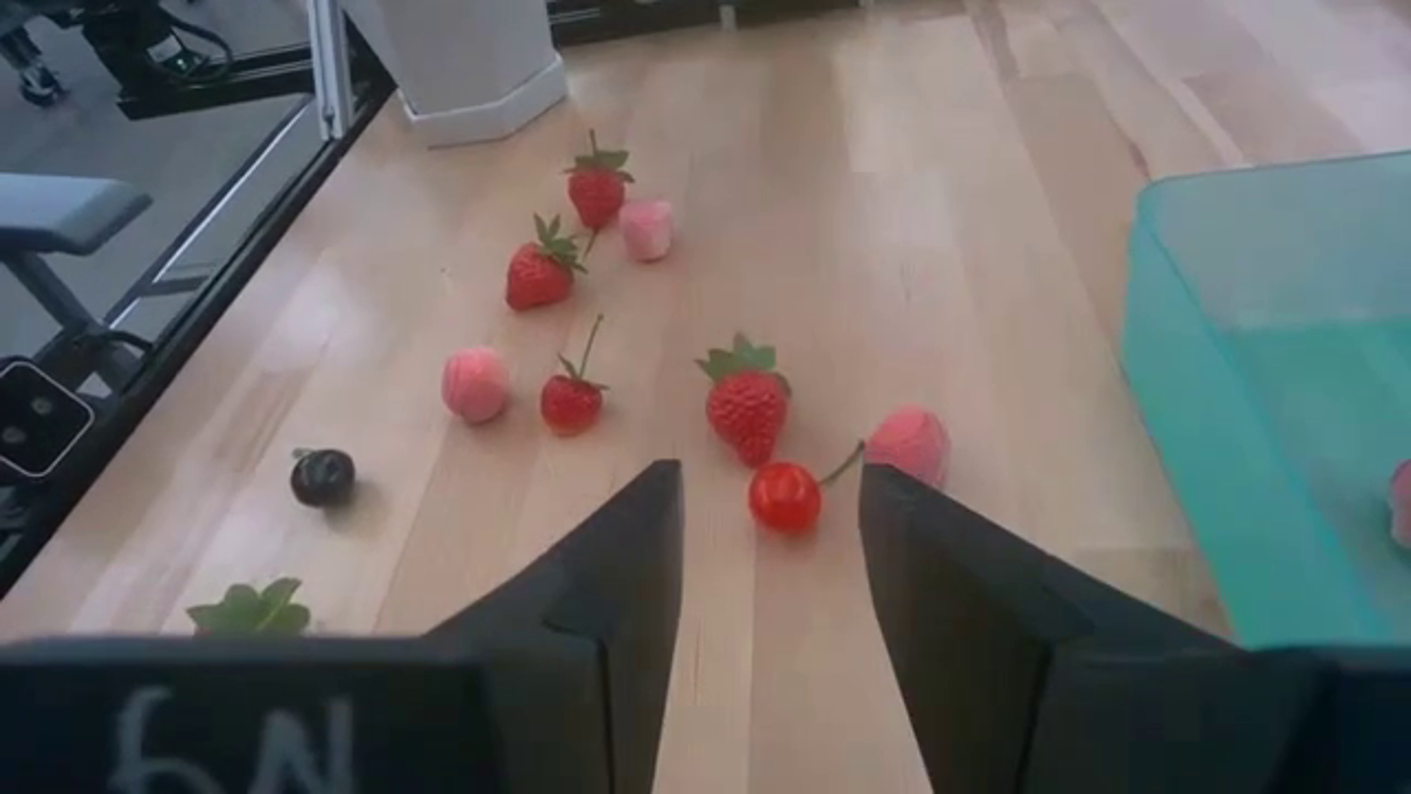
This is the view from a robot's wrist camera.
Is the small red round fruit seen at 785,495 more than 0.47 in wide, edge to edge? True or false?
True
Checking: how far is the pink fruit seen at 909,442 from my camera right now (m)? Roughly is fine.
It's about 0.25 m away.
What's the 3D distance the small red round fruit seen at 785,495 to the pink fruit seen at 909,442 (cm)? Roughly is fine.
roughly 5 cm
